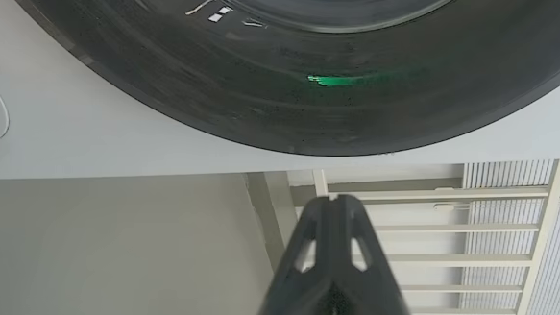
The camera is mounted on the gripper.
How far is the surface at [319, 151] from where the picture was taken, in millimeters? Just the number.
398

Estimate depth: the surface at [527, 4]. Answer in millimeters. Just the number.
306

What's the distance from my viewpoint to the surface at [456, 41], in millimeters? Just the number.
333

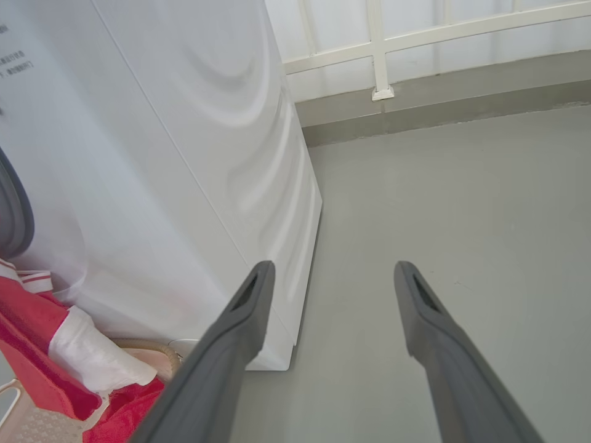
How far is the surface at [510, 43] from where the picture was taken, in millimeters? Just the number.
955

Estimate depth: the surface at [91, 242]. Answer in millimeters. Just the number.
312

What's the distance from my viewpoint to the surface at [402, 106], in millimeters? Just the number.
955

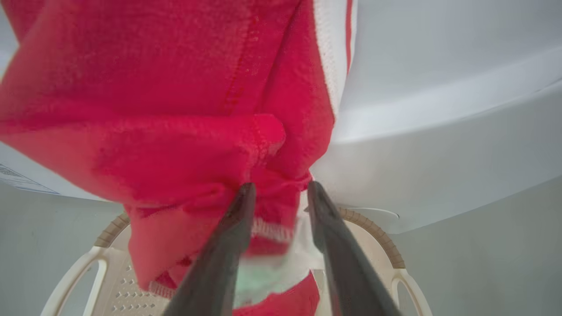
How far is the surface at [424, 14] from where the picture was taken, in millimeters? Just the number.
96

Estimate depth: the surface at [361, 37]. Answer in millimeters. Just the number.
108

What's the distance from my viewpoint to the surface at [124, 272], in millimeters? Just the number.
192

